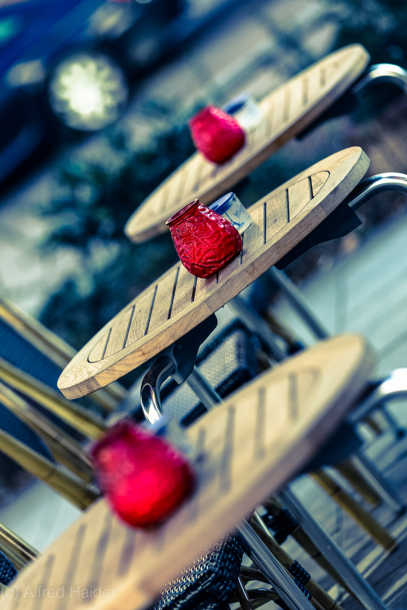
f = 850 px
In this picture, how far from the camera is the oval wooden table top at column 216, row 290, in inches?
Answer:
46.6 in.
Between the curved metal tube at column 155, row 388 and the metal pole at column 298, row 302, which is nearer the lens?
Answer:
The curved metal tube.
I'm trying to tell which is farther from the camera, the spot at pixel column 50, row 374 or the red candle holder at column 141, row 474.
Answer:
The spot at pixel column 50, row 374.
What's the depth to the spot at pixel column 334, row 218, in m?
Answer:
1.245 m.
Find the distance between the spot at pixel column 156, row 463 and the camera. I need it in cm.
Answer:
91.7 cm.
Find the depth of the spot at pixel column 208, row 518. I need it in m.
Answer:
0.876 m.
